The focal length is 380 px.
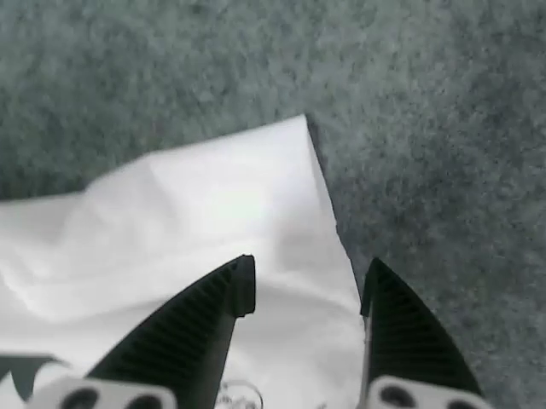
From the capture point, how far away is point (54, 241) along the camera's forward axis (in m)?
0.153

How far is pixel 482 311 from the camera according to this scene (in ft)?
0.569

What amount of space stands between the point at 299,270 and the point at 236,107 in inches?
2.81

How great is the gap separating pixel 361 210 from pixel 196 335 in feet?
0.293

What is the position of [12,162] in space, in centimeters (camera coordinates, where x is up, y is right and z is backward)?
(1.6, -10.1, -14.5)

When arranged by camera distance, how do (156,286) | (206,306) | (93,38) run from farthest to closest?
(156,286), (93,38), (206,306)

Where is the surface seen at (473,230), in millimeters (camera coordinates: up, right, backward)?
(-11, 82, -164)

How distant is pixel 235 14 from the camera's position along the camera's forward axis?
0.460 feet

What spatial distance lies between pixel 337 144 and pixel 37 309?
139mm

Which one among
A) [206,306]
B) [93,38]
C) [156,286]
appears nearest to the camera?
[206,306]

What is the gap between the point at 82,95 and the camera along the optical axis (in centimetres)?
14.2

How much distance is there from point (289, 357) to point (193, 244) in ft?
0.216

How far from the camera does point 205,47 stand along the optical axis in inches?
5.60

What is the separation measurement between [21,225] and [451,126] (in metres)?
0.173

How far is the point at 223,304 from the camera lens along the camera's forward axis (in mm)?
109

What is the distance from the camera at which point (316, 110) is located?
0.489 feet

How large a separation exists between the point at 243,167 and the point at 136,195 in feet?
0.143

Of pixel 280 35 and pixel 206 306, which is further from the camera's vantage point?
pixel 280 35

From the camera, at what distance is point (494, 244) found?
166 mm

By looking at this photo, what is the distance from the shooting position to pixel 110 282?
158mm

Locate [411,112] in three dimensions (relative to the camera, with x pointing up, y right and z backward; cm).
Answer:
(3.6, 5.1, -15.1)

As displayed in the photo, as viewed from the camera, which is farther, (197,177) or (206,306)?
(197,177)
